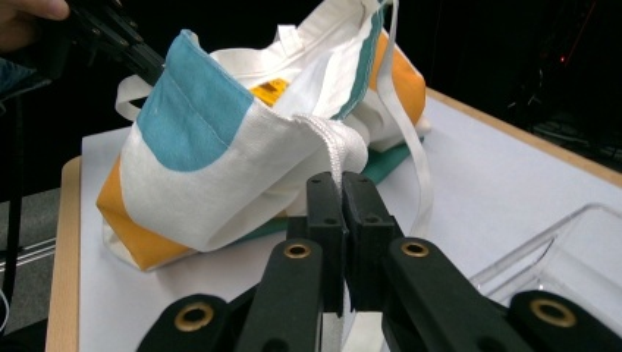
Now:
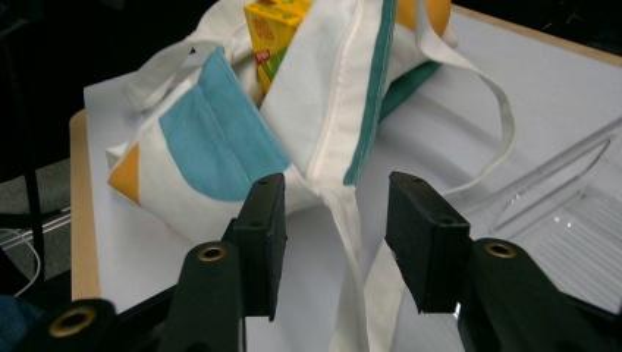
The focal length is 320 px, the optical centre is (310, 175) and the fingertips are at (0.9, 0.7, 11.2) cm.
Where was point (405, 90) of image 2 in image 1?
[382, 168]
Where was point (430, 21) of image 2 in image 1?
[403, 108]
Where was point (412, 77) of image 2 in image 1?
[391, 159]
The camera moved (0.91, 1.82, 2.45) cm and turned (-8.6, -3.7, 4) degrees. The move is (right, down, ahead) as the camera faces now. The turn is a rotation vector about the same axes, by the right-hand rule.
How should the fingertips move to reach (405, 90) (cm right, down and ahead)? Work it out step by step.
In image 1: (382, 168)
Lens distortion: small
Without the rotation = (382, 168) rotated by (8.6, 3.7, -4) degrees = (403, 113)
Shift in y = 113 - 90 = 23 px
Pixels from centre = 113 - 175 = -62 px
Depth = (focal length × move down - pixels from centre × move ahead) / shift = (320 × 1.82 - (-62) × 2.45) / 23 = (582.4 - (-151.9)) / 23 = 734.3 / 23 = 31.9 cm
Right of the camera = (x - centre x) × depth / focal length = (405 - 310) × 31.9 / 320 = 9.5 cm
Down from the camera = (y - centre y) × depth / focal length = (90 - 175) × 31.9 / 320 = -8.5 cm
Offset = (right, down, depth) - fingertips = (9.5, -8.5, 31.9) - (0.9, 0.7, 11.2) = (8.6, -9.2, 20.7) cm
Between the fingers? no
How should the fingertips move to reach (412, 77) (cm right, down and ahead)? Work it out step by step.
In image 1: (391, 159)
Lens distortion: small, but the parallax is too slight for a reliable depth
Depth ≈ 33.6 cm
Right of the camera = (x - centre x) × depth / focal length = (412 - 310) × 33.6 / 320 = 10.7 cm
Down from the camera = (y - centre y) × depth / focal length = (77 - 175) × 33.6 / 320 = -10.3 cm
Offset = (right, down, depth) - fingertips = (10.7, -10.3, 33.6) - (0.9, 0.7, 11.2) = (9.8, -11.0, 22.4) cm
Between the fingers? no
